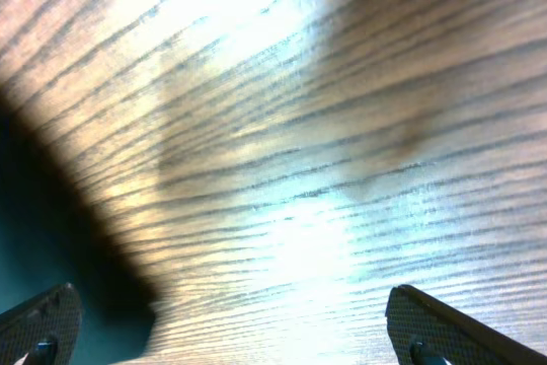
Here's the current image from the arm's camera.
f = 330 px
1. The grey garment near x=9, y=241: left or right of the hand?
left
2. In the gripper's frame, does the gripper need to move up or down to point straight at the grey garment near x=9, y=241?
down
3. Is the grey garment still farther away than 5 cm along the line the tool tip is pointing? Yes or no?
yes
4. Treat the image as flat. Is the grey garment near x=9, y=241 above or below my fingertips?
above
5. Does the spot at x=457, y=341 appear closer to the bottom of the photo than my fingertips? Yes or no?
yes
